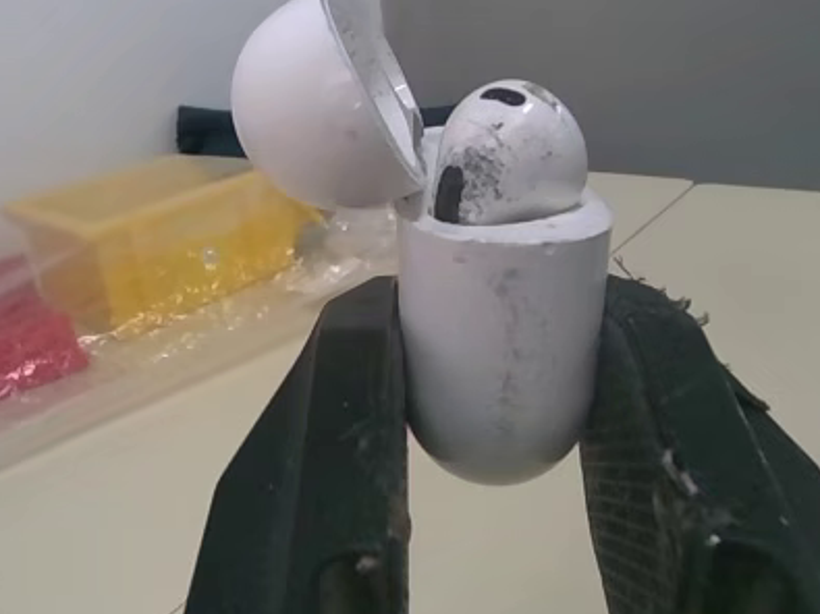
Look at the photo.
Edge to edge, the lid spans 1.6 centimetres.
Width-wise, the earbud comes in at 1.4 centimetres.
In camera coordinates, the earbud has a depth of 7.3 centimetres.
